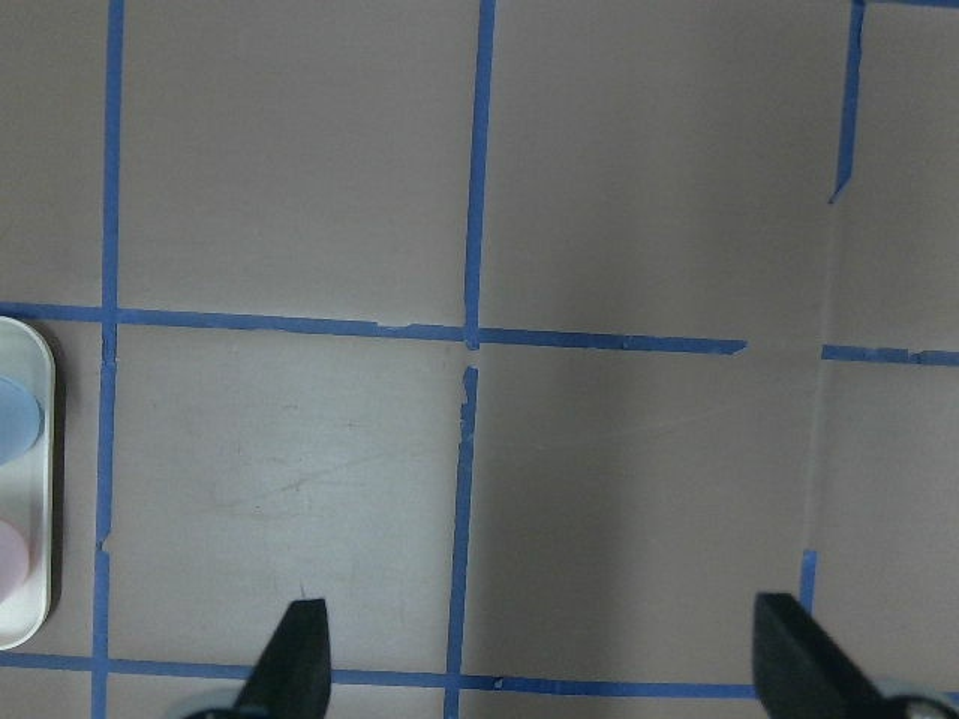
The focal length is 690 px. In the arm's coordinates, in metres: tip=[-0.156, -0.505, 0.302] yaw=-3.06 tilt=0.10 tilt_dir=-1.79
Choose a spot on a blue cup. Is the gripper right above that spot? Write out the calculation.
Blue cup: at (21, 418)
Going straight down, the gripper lands at: (492, 440)
Offset right in the picture ~ -0.301 m
Offset up in the picture ~ 0.023 m
Picture right, in the arm's axes = (cos(yaw), sin(yaw)) = (cos(-3.06), sin(-3.06)) = (-0.997, -0.082)
Picture up, in the arm's axes = (-sin(yaw), cos(yaw)) = (0.082, -0.997)
Move = offset right * picture right + offset up * picture up = -0.301 * (-0.997, -0.082) + 0.023 * (0.082, -0.997) = (0.302, 0.002) m
Target = tip + move = (-0.156, -0.505) + (0.302, 0.002) = (0.146, -0.503) m
Length of the move = sqrt(0.302**2 + 0.002**2) = 0.302 m
Lined up (within 0.02 m)? 0.302 >= 0.02, so no
